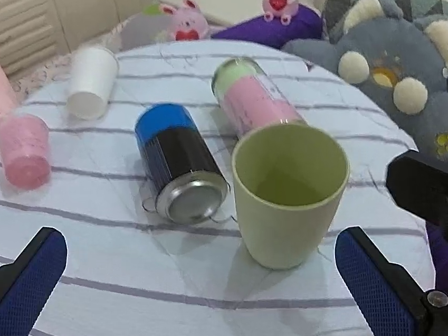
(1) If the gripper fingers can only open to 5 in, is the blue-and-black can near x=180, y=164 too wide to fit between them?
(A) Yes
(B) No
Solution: (B)
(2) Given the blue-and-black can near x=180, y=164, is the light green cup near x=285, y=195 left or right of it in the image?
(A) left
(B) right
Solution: (B)
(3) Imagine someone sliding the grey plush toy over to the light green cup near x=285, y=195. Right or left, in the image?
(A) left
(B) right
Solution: (A)
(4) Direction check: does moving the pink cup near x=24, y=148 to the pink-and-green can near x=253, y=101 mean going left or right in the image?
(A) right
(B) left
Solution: (A)
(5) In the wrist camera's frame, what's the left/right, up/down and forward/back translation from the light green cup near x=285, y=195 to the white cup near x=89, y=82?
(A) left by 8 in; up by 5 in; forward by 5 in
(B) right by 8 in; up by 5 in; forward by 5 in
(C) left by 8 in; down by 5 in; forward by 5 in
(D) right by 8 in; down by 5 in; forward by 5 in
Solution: (A)
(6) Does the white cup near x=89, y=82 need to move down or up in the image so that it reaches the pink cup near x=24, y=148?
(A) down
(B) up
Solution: (A)
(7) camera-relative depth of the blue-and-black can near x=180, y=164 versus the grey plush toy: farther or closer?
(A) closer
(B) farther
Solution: (A)
